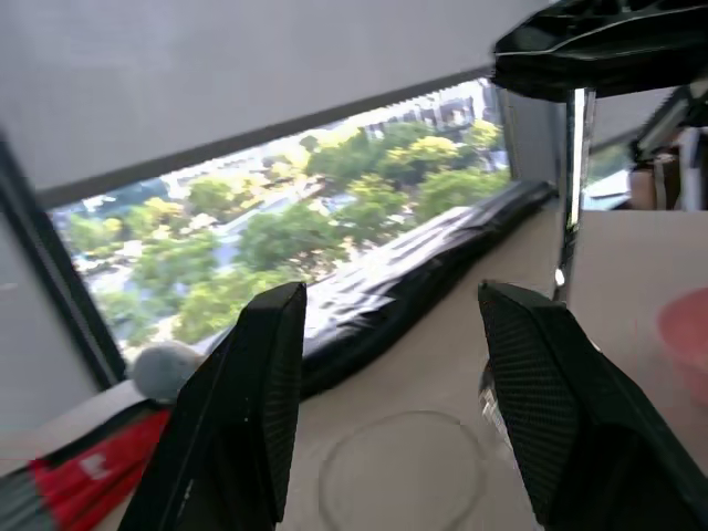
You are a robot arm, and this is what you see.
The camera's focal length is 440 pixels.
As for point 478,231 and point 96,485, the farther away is point 478,231.
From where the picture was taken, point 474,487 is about 9.8 in away.
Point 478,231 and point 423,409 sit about 12.7 in from each other.
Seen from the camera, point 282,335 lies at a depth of 2.9 in.
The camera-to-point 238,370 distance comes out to 2.6 in.
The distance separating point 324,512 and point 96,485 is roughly 8.3 in.
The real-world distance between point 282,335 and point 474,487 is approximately 8.8 in.
